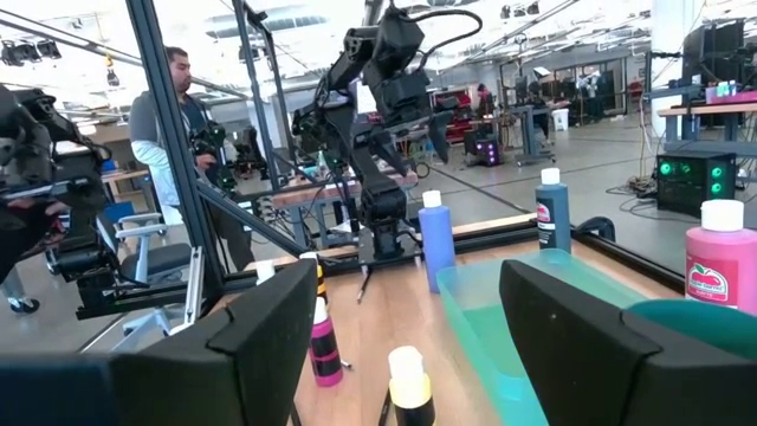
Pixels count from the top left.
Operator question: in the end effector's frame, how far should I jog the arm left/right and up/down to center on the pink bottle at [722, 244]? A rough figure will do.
Right by 0.29 m, then down by 0.09 m.
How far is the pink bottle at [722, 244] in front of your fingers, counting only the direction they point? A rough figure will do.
Around 0.20 m.
